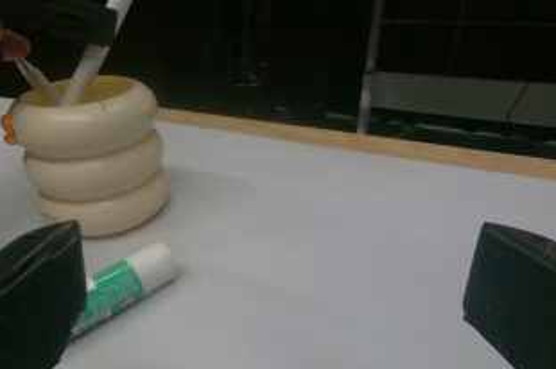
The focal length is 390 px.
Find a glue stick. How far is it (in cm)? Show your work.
Position in the image: (126, 285)
Opposite edges: (105, 269), (126, 305)
Apparent size = sqrt((126 - 105)**2 + (305 - 269)**2) = 42 px
Real size ~ 2.4 cm
Distance = focal length * real size / apparent size = 390 * 2.4 / 42 = 22.3 cm
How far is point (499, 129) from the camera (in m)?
1.762
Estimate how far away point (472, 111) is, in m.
1.531
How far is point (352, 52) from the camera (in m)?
1.693
